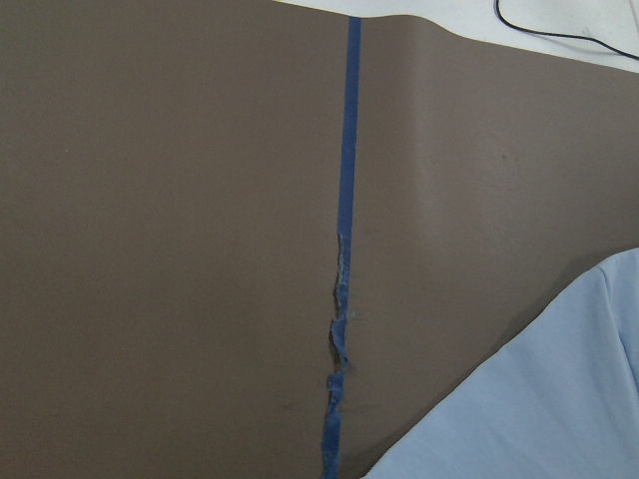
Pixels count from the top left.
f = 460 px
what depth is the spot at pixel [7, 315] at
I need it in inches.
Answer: 9.9 in
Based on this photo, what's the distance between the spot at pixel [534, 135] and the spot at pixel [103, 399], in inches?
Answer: 13.9 in
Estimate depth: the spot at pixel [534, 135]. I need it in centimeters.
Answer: 36.8 cm
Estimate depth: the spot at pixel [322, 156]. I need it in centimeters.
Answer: 32.6 cm
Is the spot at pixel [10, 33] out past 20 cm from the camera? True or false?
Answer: true
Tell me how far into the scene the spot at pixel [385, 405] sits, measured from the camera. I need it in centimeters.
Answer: 26.8 cm
